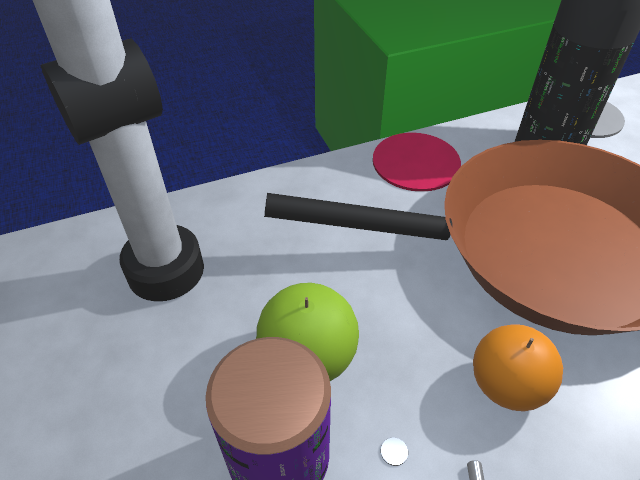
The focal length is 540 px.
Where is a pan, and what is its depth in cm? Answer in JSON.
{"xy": [528, 231], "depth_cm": 54.1}
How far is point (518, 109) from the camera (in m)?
0.690
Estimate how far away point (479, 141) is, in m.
0.646
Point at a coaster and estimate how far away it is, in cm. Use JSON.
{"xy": [416, 161], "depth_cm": 61.5}
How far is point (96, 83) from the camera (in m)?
0.337
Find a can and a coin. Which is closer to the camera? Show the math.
Can: pixel (271, 411), depth ≈ 30.4 cm
Coin: pixel (394, 451), depth ≈ 39.6 cm
Compare the depths: 30.4 < 39.6
Closer to the camera: can
